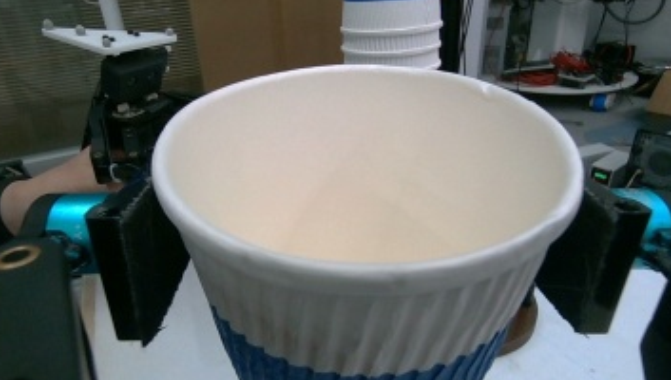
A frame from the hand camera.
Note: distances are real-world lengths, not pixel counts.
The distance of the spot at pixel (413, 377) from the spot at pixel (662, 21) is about 3.61 metres.
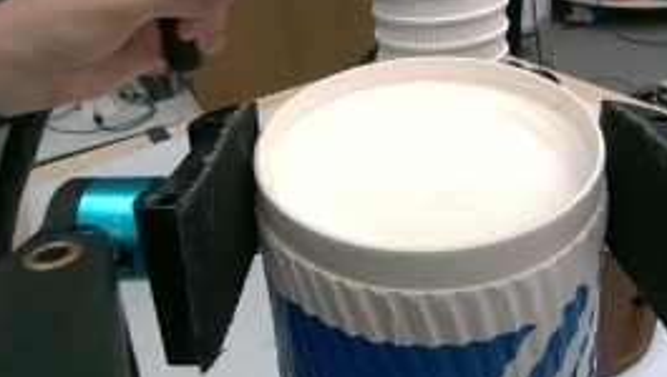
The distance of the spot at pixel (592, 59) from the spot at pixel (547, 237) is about 2.51 metres.
